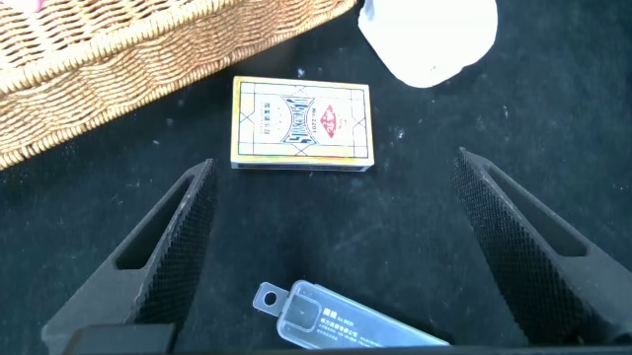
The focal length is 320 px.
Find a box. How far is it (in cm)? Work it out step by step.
Position in the image: (301, 118)
Edge pixels: (232, 122), (371, 126)
Size in the image = sqrt((371 - 232)^2 + (126 - 122)^2) = 139 px
True size: about 9.4 cm
Depth = focal length * true size / size in the image = 320 * 9.4 / 139 = 21.6 cm
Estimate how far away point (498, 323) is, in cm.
22.0
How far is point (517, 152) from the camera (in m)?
0.257
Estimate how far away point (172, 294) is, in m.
0.076
